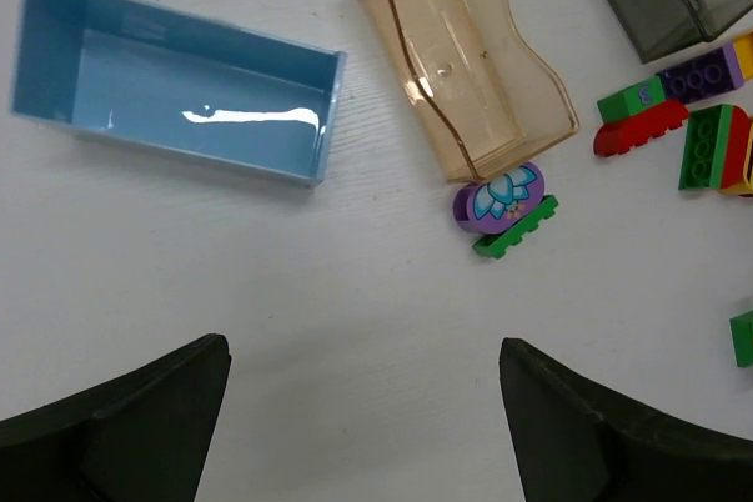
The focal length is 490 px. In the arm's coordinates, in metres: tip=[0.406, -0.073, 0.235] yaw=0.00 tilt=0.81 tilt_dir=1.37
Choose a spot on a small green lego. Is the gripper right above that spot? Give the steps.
Small green lego: at (703, 156)
Where the gripper would land: (313, 287)
Error right in the image: about 0.308 m
Error up in the image: about 0.102 m
Image right, in the arm's axes = (cos(yaw), sin(yaw)) = (cos(0.00), sin(0.00)) = (1.000, 0.000)
Image up, in the arm's axes = (-sin(yaw), cos(yaw)) = (0.000, 1.000)
Move = error right * image right + error up * image up = 0.308 * (1.000, 0.000) + 0.102 * (0.000, 1.000) = (0.308, 0.102) m
New position = tip + move = (0.406, -0.073) + (0.308, 0.102) = (0.714, 0.029) m
Distance to move = sqrt(0.308^2 + 0.102^2) = 0.324 m
Lined up (within 0.02 m)? 0.324 >= 0.02, so no
